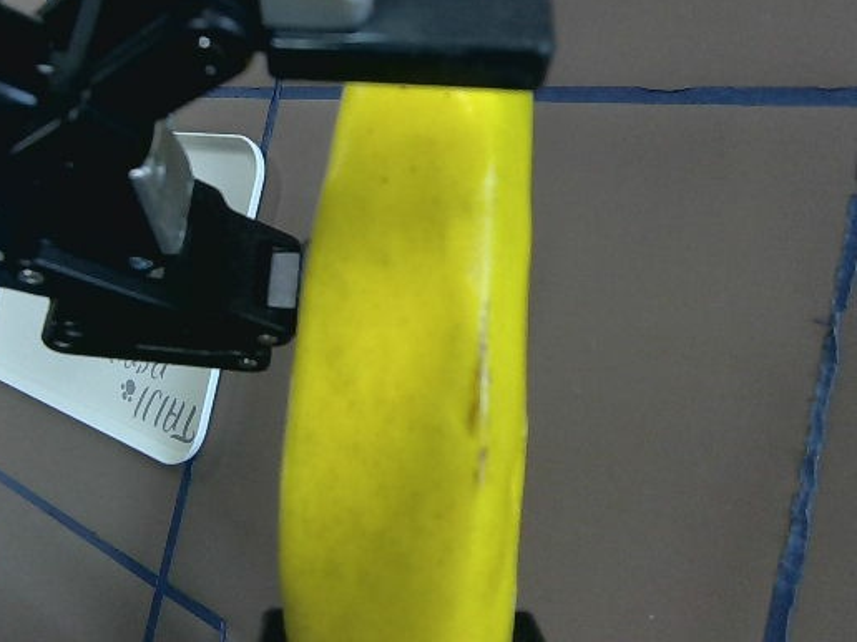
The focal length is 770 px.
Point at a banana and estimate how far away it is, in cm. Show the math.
Position in the image: (404, 435)
Edges: (295, 361), (524, 371)
Apparent size = sqrt((524 - 295)^2 + (371 - 361)^2) = 229 px
Real size ≈ 4.2 cm
Distance = focal length * real size / apparent size = 770 * 4.2 / 229 = 14.1 cm
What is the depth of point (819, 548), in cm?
34.4
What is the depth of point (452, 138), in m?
0.14
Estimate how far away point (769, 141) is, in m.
0.39
